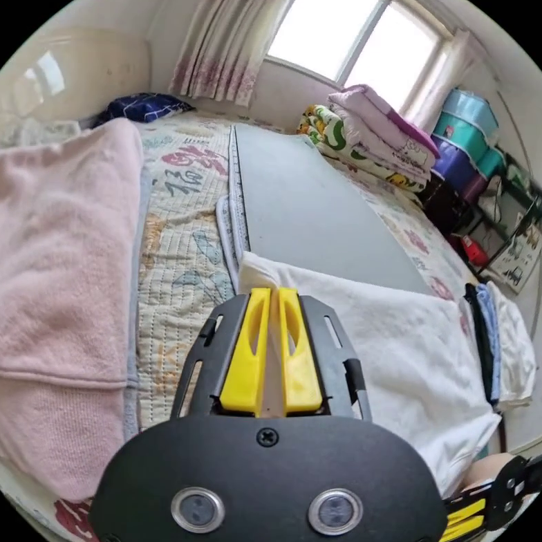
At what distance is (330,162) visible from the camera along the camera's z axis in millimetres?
1188

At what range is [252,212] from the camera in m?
0.427

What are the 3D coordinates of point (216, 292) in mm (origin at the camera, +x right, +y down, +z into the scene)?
(-87, 34, 300)

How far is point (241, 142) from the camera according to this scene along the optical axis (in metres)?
0.834

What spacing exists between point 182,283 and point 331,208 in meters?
0.490

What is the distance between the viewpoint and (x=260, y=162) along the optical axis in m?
0.680

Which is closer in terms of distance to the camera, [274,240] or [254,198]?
[274,240]

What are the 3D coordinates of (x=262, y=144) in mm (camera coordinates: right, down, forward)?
(-45, -653, 895)

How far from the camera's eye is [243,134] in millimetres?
974

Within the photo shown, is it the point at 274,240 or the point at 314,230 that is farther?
the point at 314,230

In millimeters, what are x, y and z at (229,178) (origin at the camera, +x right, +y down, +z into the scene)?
(-126, -281, 552)

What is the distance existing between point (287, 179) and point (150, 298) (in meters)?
0.572

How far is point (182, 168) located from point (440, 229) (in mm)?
2662

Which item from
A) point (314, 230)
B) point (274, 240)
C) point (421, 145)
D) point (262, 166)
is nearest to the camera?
point (274, 240)

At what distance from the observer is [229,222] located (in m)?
0.411

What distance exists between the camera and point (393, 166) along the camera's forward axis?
4.075ft

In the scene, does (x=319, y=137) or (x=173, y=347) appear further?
(x=319, y=137)

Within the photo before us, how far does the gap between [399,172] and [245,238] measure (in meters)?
1.610

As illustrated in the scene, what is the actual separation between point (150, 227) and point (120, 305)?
0.256 metres

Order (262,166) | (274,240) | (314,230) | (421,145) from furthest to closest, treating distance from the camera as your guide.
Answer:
1. (421,145)
2. (262,166)
3. (314,230)
4. (274,240)

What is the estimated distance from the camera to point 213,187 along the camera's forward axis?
0.502 meters

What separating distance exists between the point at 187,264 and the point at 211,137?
0.841 metres

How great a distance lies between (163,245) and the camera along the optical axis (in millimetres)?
325
